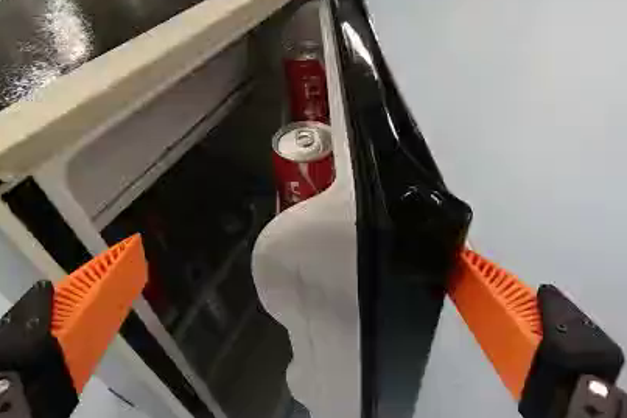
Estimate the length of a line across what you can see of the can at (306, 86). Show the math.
True size ~ 11.6 cm
Edges: (301, 42), (311, 119)
Size in pixels = sqrt((311 - 301)**2 + (119 - 42)**2) = 78 px
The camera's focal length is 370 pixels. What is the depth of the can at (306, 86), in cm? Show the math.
Distance = focal length * true size / size in pixels = 370 * 11.6 / 78 = 55.0 cm
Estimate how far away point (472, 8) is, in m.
2.44
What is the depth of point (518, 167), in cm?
127.8
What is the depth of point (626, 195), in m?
1.13
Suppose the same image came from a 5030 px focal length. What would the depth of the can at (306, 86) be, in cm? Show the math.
Distance = focal length * true size / size in pixels = 5030 * 11.6 / 78 = 748.1 cm
